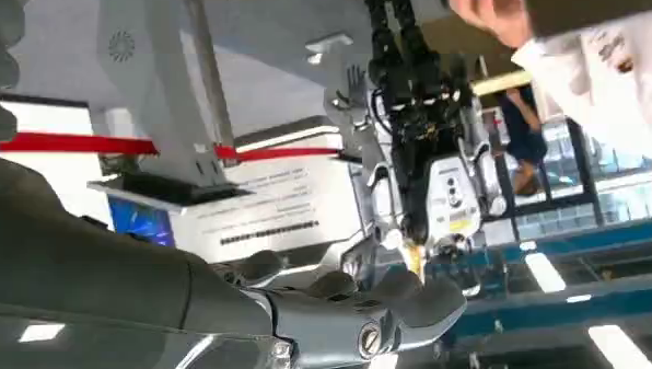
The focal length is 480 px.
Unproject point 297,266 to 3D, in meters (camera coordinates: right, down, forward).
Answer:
(-0.494, 1.405, 8.251)

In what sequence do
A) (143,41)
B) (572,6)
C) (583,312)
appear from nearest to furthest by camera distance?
(572,6)
(143,41)
(583,312)

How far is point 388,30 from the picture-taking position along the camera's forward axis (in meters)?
2.229

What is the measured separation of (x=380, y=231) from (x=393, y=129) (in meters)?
0.477

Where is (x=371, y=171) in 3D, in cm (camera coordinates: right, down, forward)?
(20.5, -6.1, 213.3)

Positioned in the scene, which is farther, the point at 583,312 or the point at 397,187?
the point at 583,312

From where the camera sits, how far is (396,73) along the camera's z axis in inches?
85.25

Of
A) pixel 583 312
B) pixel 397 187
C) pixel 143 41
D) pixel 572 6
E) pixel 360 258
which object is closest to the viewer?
pixel 572 6

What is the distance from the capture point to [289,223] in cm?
821.1

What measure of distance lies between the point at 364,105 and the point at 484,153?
2.198 ft

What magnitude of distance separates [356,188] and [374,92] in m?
5.788

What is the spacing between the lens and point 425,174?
214.0 cm

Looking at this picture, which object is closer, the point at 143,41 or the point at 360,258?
the point at 143,41

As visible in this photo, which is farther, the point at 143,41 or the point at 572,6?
the point at 143,41

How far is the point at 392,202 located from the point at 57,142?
1.386m

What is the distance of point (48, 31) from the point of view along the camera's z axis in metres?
2.414

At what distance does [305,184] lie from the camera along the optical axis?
808.4 cm

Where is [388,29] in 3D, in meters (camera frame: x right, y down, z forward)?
(0.302, -0.746, 2.228)

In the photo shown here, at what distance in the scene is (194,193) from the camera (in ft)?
4.498

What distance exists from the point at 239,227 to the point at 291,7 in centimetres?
602.9

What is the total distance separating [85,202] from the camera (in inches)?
143.48

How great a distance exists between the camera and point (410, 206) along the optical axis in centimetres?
219.9

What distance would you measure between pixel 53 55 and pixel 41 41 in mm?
248
